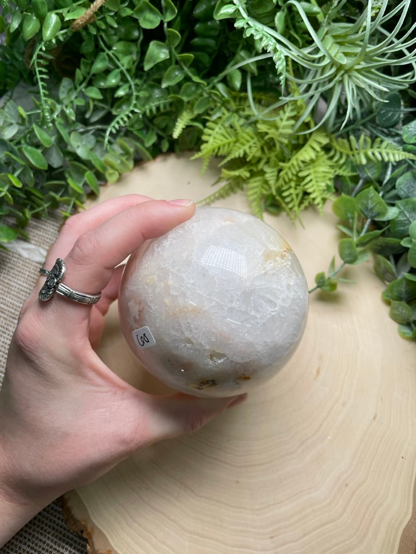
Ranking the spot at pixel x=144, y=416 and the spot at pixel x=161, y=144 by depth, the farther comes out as the spot at pixel x=161, y=144.
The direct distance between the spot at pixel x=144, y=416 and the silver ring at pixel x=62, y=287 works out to 7 cm.
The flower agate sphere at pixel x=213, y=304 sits 26 cm from the camera.
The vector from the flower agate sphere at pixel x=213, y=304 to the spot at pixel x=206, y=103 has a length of 14 cm.
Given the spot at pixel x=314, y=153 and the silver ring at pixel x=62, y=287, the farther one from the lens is the spot at pixel x=314, y=153.
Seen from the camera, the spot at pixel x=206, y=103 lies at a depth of 36 cm.
